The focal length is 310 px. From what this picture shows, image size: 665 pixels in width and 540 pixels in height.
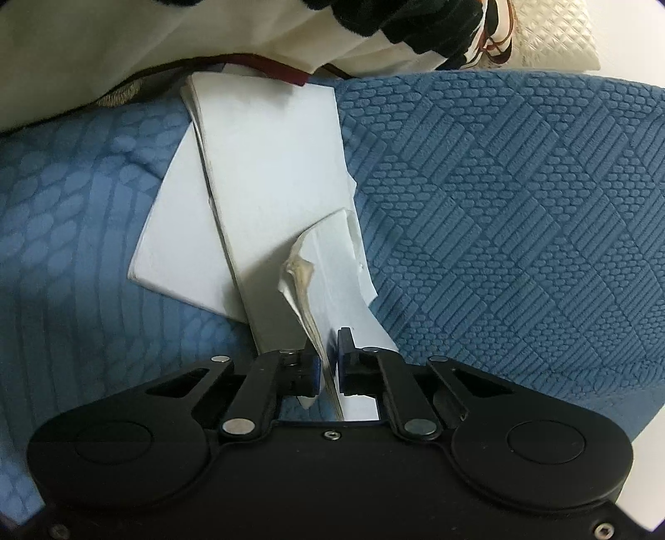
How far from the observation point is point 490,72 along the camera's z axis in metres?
0.216

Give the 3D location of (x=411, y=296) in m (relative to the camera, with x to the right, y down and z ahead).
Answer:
(0.097, 0.044, 0.371)

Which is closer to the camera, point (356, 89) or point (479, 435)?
point (479, 435)

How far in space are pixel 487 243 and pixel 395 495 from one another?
0.310 meters

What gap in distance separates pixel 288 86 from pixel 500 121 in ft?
0.634

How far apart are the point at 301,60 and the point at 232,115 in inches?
2.38

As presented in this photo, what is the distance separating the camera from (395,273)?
369 millimetres

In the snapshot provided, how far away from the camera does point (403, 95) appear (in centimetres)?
25.6

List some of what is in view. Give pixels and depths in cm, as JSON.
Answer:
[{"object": "textured bedspread", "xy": [498, 199], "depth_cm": 27.8}]

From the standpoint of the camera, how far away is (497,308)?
32.9 cm

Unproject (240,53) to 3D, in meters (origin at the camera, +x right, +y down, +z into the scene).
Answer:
(-0.058, -0.130, 0.157)

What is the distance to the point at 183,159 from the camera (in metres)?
0.142

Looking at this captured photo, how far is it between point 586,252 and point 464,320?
174 millimetres

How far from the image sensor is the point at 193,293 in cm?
15.3

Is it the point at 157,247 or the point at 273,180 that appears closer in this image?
the point at 157,247

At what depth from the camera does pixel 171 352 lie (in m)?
0.142

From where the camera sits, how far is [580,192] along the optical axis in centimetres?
23.4

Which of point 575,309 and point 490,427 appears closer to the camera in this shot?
point 490,427
